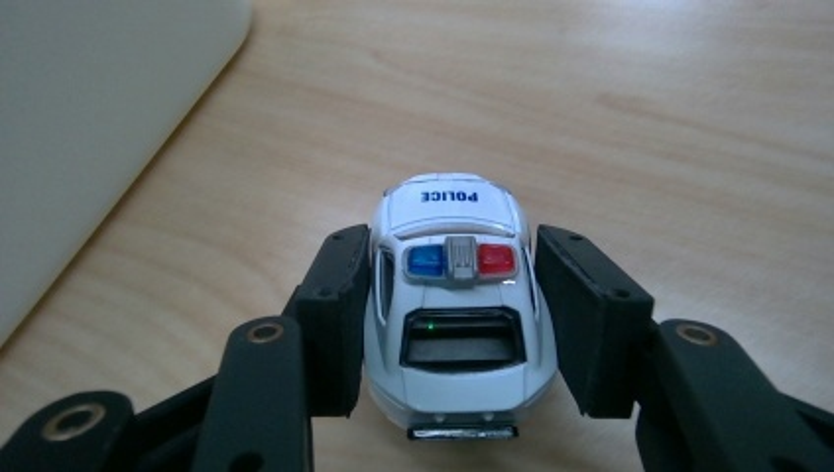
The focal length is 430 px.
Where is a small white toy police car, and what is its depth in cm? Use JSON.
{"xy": [459, 327], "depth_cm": 7.6}
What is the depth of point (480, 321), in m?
0.076
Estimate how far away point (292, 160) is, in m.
0.160
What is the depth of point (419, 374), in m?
0.073
